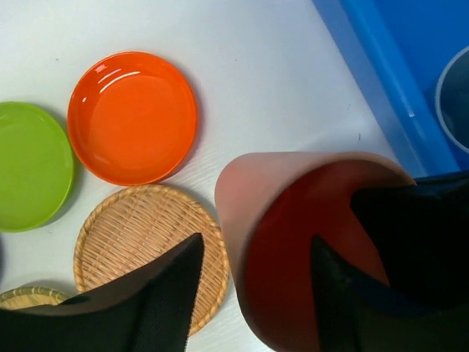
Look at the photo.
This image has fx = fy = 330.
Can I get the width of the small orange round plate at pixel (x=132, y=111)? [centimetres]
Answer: 14.9 cm
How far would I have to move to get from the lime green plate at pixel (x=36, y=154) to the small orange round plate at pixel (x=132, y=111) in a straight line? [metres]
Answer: 0.127 m
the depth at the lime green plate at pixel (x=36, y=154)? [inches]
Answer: 15.0 in
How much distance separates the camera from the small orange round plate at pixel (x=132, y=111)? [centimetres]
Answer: 37.5 cm
